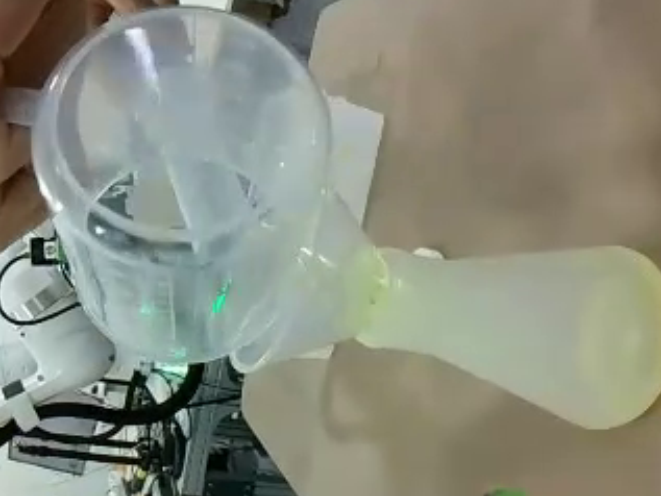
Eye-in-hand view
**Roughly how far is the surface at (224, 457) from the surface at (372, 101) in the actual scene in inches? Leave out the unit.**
57.6

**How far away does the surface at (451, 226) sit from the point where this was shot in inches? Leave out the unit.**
24.7

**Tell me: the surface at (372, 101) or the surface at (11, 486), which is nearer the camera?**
surface at (372, 101)

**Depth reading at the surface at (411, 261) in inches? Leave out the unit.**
13.6

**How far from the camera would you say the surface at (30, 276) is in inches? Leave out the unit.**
30.8

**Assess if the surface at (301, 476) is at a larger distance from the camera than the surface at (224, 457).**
no

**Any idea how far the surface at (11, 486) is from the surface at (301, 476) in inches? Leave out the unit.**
130.5

